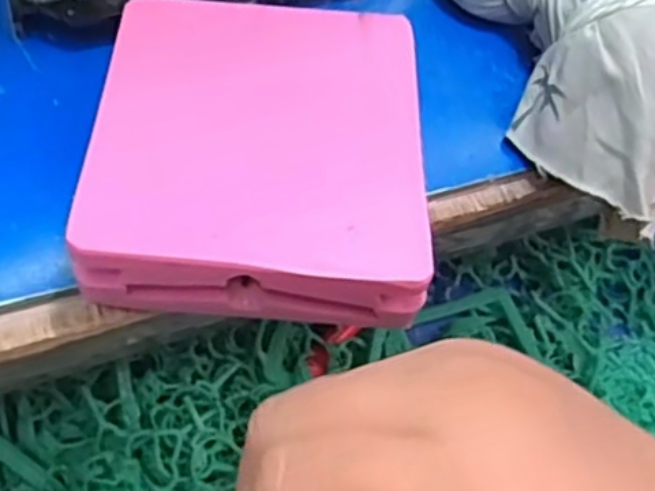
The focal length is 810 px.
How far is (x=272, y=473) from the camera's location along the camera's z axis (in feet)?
0.51

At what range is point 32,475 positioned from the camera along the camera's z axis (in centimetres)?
33.4

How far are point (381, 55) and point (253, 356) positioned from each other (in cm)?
15.5

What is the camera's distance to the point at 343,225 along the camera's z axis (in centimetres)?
23.3

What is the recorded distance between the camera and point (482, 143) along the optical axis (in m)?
0.29

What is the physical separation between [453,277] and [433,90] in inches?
5.31

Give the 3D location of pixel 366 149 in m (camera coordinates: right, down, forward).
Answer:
(0.012, -0.030, 0.251)

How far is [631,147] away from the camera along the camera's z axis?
0.856 feet

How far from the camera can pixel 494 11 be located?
0.30 m

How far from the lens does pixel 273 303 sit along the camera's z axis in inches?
9.33

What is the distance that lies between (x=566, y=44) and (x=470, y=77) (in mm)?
43

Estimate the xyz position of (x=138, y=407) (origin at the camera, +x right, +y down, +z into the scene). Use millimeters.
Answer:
(-81, 68, 347)

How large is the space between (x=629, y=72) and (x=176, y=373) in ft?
0.73

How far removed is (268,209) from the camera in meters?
0.23

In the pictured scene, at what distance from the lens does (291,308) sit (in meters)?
0.24

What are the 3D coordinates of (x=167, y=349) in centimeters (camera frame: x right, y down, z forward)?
(-7.3, 4.6, 36.6)

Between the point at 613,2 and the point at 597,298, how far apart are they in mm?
187

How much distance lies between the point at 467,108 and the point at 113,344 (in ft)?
0.49

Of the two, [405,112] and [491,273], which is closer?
[405,112]
